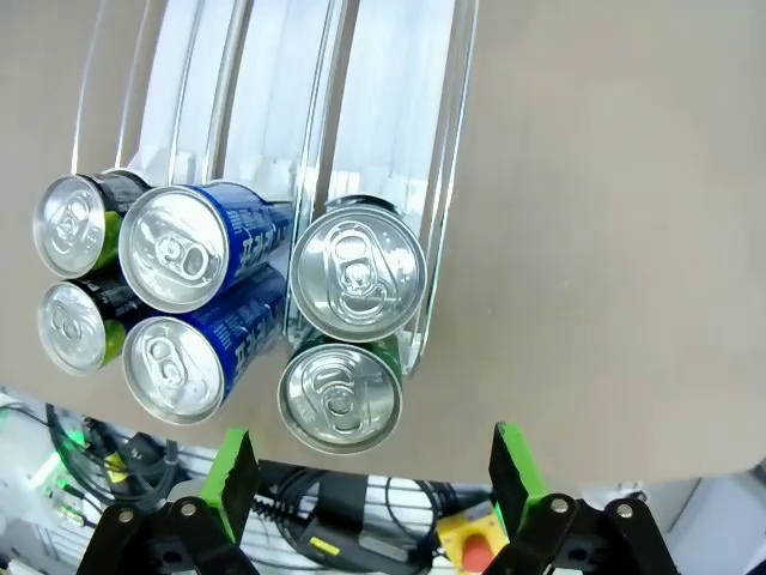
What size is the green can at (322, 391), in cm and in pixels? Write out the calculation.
Actual size ≈ 5.1 cm
Edge pixels: (278, 389), (401, 397)
Size in pixels = √((401 − 278)² + (397 − 389)²) = 123 px
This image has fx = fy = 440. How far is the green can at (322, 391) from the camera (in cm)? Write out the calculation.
Distance from the camera = focal length × actual size ÷ size in pixels = 440 × 5.1 ÷ 123 = 18.2 cm
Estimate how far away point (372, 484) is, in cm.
51.6
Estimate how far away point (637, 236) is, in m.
0.298
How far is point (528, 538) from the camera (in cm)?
9.2
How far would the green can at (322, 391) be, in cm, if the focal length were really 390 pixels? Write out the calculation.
Distance from the camera = focal length × actual size ÷ size in pixels = 390 × 5.1 ÷ 123 = 16.2 cm
